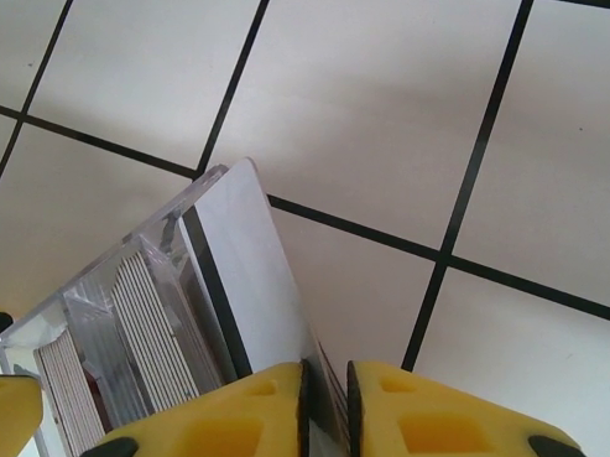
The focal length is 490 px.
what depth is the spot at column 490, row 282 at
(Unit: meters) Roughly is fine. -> Approximately 0.16 meters.
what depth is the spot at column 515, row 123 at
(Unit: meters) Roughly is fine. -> Approximately 0.16 meters.
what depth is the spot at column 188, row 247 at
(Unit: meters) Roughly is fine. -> Approximately 0.11 meters.
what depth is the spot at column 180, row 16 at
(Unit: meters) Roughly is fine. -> Approximately 0.21 meters.
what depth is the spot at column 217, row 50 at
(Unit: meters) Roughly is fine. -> Approximately 0.20 meters.
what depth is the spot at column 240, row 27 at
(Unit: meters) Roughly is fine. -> Approximately 0.20 meters.
